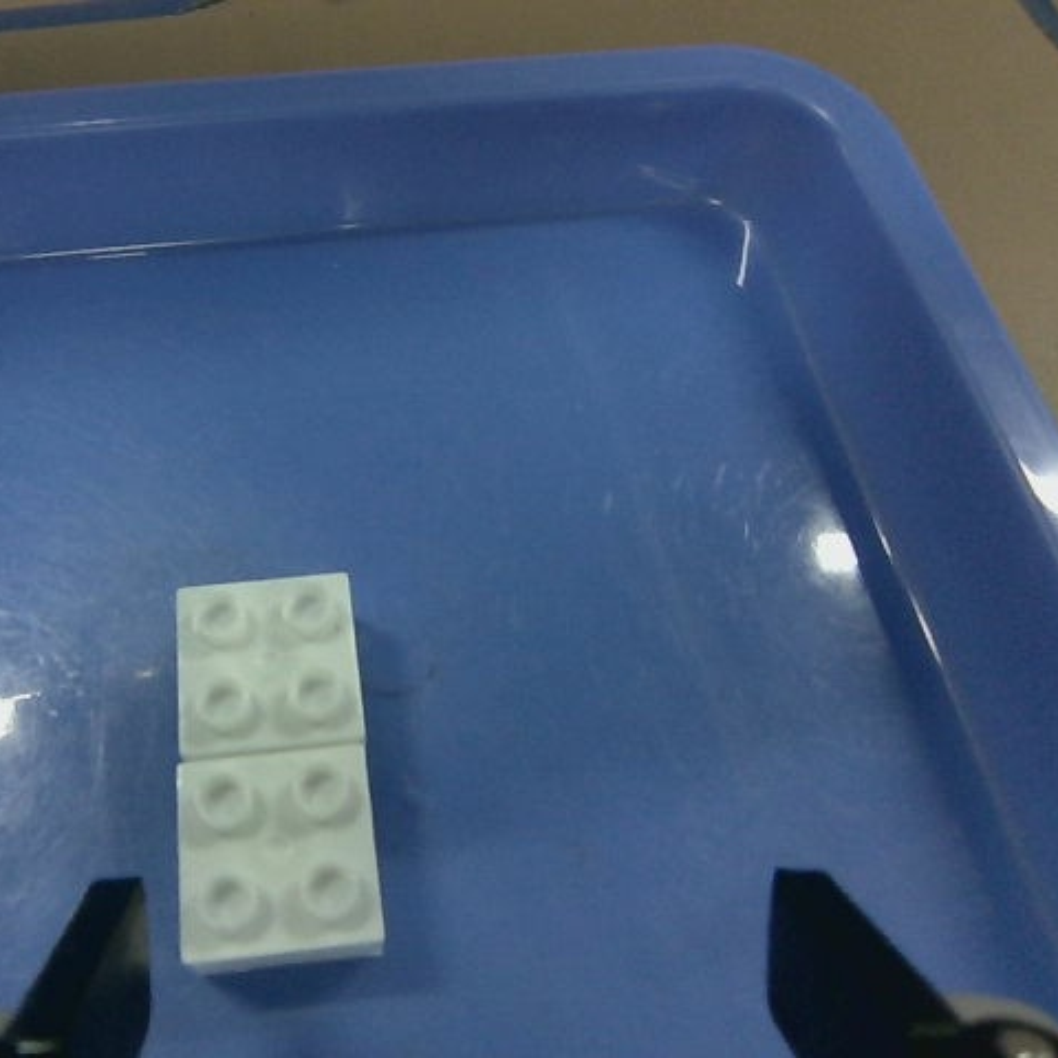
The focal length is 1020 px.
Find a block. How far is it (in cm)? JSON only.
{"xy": [276, 854], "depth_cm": 16.7}
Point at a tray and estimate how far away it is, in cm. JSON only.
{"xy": [609, 353], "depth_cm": 24.3}
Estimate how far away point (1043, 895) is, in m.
0.182
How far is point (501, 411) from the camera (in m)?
0.235
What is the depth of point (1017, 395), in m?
0.198
